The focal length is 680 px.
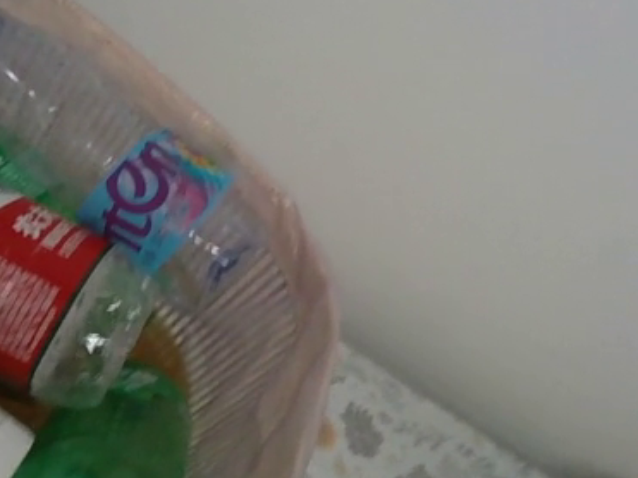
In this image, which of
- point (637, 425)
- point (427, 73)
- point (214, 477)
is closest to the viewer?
point (214, 477)

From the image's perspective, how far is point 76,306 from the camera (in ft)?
0.738

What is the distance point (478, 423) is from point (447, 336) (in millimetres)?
176

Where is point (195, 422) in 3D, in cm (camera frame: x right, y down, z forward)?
(-5.8, 8.6, 31.2)

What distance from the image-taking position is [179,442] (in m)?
0.272

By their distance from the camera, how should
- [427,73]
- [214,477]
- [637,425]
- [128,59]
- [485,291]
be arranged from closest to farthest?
[214,477] < [128,59] < [427,73] < [485,291] < [637,425]

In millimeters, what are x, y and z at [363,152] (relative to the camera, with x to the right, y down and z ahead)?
(43, -85, 672)

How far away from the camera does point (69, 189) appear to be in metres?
0.265

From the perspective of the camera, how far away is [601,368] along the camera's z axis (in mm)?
823

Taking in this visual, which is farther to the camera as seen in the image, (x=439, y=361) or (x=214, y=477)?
(x=439, y=361)

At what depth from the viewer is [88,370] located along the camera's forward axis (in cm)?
23.2

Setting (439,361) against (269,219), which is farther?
(439,361)

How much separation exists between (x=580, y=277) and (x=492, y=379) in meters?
0.187

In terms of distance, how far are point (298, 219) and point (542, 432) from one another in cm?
73.0

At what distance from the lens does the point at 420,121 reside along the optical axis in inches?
25.42

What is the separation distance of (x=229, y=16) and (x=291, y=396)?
1.449 feet

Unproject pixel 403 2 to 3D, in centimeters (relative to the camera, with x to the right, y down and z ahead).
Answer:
(7.1, -19.9, 58.0)

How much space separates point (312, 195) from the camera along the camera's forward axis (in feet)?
2.330

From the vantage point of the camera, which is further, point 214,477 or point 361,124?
point 361,124

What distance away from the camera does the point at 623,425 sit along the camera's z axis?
2.908 feet

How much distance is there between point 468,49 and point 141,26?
0.294 meters

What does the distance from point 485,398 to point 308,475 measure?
0.341 metres

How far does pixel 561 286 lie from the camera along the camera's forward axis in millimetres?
750
